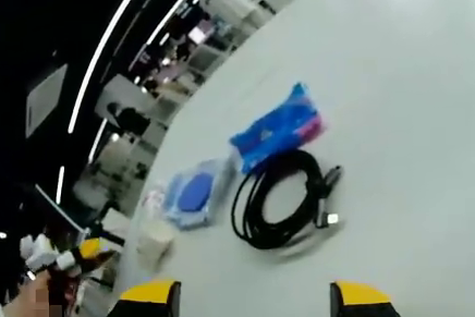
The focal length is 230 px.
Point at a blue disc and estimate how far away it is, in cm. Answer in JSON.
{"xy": [193, 196], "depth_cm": 39.4}
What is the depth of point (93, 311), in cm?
124.7
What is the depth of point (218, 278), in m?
0.250
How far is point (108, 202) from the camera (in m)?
4.690
